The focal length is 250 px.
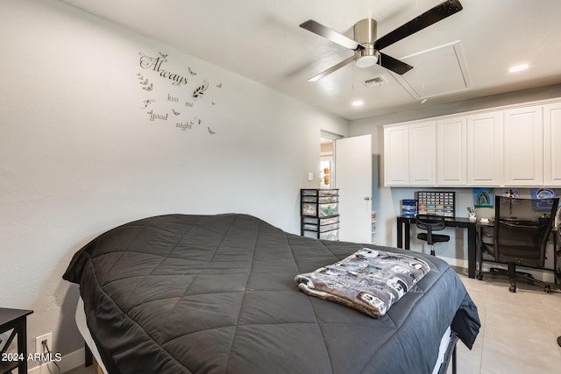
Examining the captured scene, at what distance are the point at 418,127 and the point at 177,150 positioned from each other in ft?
11.4

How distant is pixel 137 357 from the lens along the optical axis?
851mm

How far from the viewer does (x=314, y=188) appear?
3715mm

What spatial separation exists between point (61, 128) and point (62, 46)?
1.79ft

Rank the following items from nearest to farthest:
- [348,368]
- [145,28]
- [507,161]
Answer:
[348,368] → [145,28] → [507,161]

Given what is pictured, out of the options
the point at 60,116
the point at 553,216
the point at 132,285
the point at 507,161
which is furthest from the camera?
the point at 507,161

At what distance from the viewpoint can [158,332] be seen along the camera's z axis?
86 cm

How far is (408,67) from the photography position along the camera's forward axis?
2064 millimetres

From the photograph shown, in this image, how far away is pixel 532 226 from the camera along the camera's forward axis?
2.84 meters

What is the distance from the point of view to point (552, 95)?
3127mm

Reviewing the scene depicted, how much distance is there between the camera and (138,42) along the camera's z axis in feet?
6.67

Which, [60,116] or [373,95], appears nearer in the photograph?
[60,116]

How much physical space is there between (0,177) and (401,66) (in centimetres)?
284

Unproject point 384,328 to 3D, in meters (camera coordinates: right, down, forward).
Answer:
(0.34, 0.47, 0.82)

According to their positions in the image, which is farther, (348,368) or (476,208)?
(476,208)

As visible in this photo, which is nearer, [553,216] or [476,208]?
[553,216]

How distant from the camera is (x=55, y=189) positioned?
1637 mm

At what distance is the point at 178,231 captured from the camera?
6.03 ft

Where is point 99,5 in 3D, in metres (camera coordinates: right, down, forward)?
(-1.24, -1.25, 1.73)

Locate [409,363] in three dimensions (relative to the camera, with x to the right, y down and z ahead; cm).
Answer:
(41, 55, 79)

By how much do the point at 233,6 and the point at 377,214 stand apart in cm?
388

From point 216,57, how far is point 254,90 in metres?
0.64

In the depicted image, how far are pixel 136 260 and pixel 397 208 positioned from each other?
13.2ft
